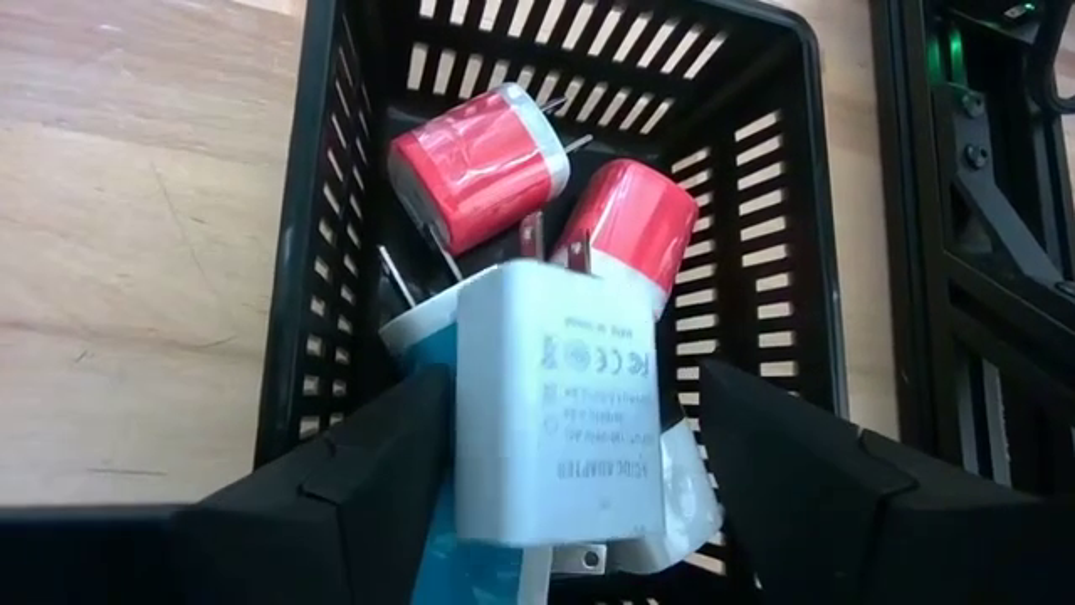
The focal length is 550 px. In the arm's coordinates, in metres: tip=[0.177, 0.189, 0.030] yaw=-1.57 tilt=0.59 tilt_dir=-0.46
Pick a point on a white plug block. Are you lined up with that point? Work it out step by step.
White plug block: at (555, 404)
Where the gripper would land: (587, 392)
Offset right in the picture ~ -0.010 m
Offset up in the picture ~ -0.002 m
Picture right, in the arm's axes = (cos(yaw), sin(yaw)) = (cos(-1.57), sin(-1.57)) = (0.001, -1.000)
Picture up, in the arm's axes = (-sin(yaw), cos(yaw)) = (1.000, 0.001)
Move = offset right * picture right + offset up * picture up = -0.010 * (0.001, -1.000) + (-0.002) * (1.000, 0.001) = (-0.002, 0.010) m
New position = tip + move = (0.177, 0.189) + (-0.002, 0.010) = (0.175, 0.199) m
Length of the move = sqrt((-0.002)**2 + 0.010**2) = 0.010 m
Lined up (within 0.02 m)? 0.010 < 0.02, so yes
